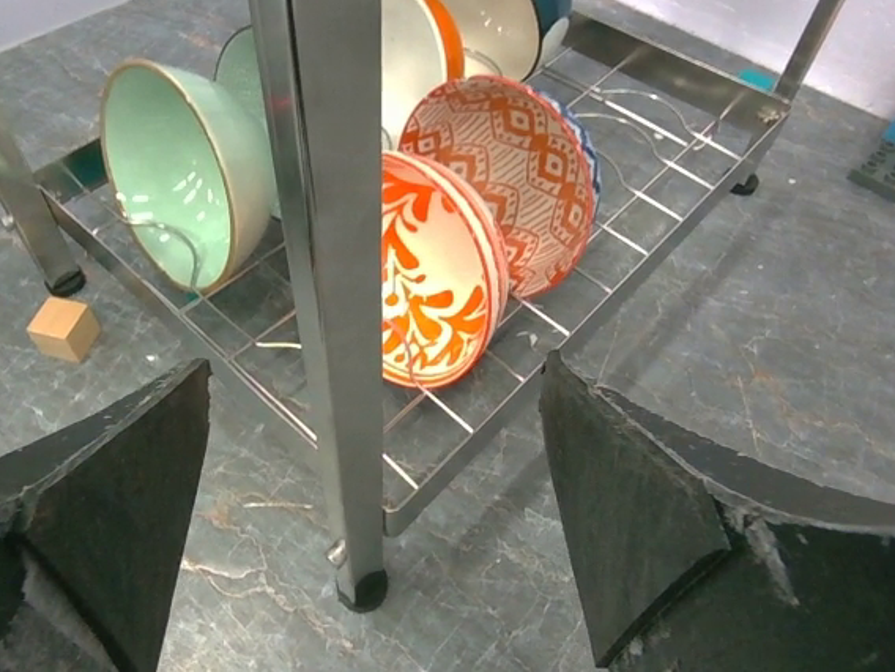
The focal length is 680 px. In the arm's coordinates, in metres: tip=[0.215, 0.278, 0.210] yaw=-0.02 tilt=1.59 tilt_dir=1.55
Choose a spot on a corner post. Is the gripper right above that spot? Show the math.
Corner post: pixel (323, 229)
Spot straight below the gripper: (376, 626)
Gap right in the picture ≈ -0.010 m
Gap up in the picture ≈ 0.013 m
Picture right, in the arm's axes = (cos(yaw), sin(yaw)) = (cos(-0.02), sin(-0.02)) = (1.000, -0.020)
Picture up, in the arm's axes = (-sin(yaw), cos(yaw)) = (0.020, 1.000)
Move = gap right × picture right + gap up × picture up = -0.010 × (1.000, -0.020) + 0.013 × (0.020, 1.000) = (-0.010, 0.013) m
Target = tip + move = (0.215, 0.278) + (-0.010, 0.013) = (0.205, 0.291) m
Distance to move = √((-0.010)² + 0.013²) = 0.016 m
Lined up (within 0.02 m)? 0.016 < 0.02, so yes
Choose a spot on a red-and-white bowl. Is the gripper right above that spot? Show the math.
Red-and-white bowl: pixel (435, 270)
Spot straight below the gripper: (376, 626)
Gap right in the picture ≈ 0.030 m
Gap up in the picture ≈ 0.154 m
Picture right, in the arm's axes = (cos(yaw), sin(yaw)) = (cos(-0.02), sin(-0.02)) = (1.000, -0.020)
Picture up, in the arm's axes = (-sin(yaw), cos(yaw)) = (0.020, 1.000)
Move = gap right × picture right + gap up × picture up = 0.030 × (1.000, -0.020) + 0.154 × (0.020, 1.000) = (0.033, 0.153) m
Target = tip + move = (0.215, 0.278) + (0.033, 0.153) = (0.248, 0.431) m
Distance to move = √(0.033² + 0.153²) = 0.157 m
Lined up (within 0.02 m)? 0.157 ≥ 0.02, so no
